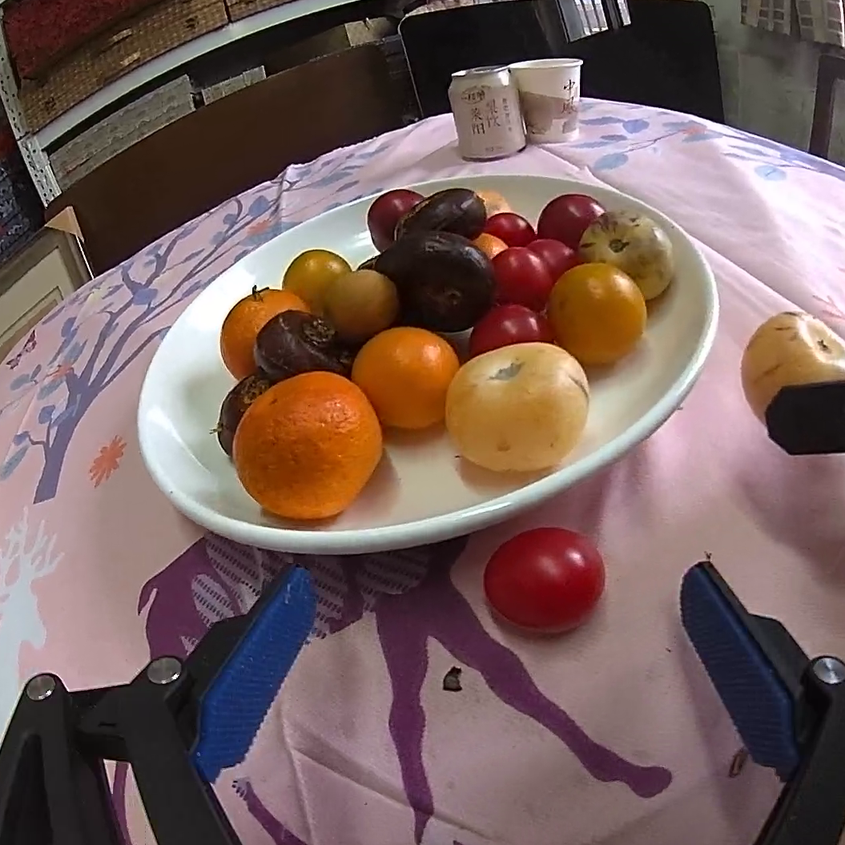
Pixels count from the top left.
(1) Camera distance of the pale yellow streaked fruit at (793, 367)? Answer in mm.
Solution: approx. 113 millimeters
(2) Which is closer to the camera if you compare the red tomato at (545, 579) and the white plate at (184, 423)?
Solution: the red tomato
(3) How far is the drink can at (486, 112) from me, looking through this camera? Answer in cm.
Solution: approx. 38.0 centimeters
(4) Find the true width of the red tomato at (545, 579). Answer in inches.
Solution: approx. 1.2 inches
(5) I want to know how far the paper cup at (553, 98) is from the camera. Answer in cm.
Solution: approx. 38.7 centimeters
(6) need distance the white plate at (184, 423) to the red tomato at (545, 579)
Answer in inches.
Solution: approx. 6.5 inches
